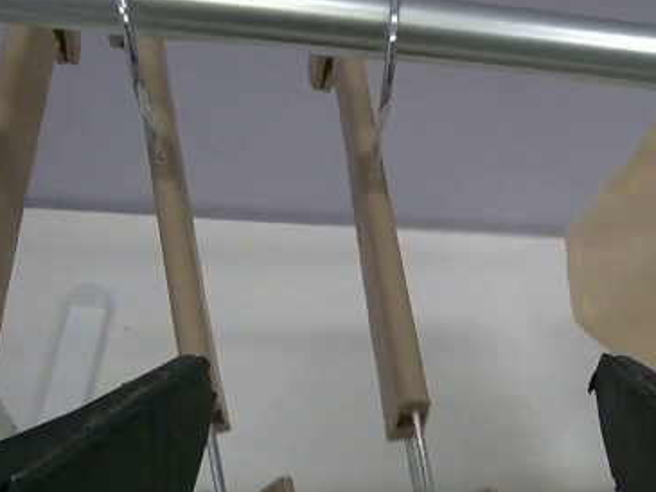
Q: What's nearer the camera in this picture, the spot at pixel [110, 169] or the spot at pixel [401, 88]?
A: The spot at pixel [401, 88] is nearer.
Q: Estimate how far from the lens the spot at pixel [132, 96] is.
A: About 642 millimeters.
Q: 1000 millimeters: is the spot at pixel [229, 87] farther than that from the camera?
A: no
